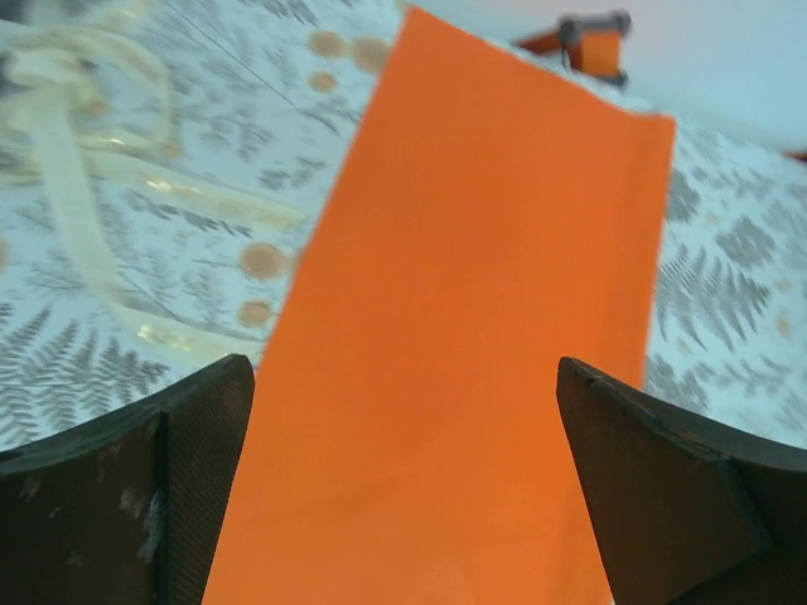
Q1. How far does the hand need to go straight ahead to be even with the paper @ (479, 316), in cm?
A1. 15.8

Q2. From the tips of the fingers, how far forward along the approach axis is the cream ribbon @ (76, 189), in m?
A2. 0.186

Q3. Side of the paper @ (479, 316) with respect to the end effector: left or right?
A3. right

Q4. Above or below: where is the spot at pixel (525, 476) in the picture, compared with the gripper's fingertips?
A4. Below

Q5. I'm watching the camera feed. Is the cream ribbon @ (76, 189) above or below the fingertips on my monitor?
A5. Above

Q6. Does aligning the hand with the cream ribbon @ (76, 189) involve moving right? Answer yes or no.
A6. No

